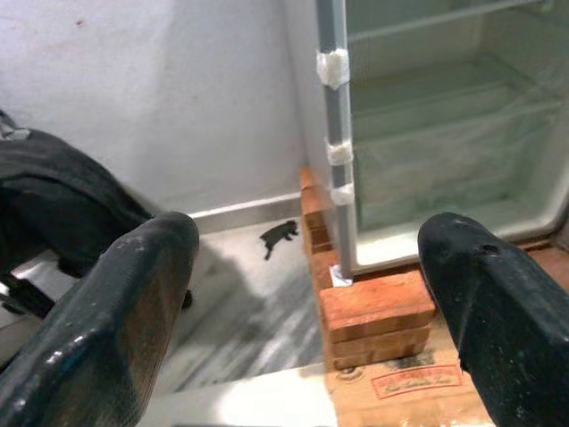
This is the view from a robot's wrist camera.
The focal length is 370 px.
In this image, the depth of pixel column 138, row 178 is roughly 40 in.
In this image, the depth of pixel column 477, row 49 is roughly 31 in.
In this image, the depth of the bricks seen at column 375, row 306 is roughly 27 in.
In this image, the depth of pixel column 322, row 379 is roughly 31 in.
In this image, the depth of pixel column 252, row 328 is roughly 36 in.
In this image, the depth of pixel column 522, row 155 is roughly 27 in.
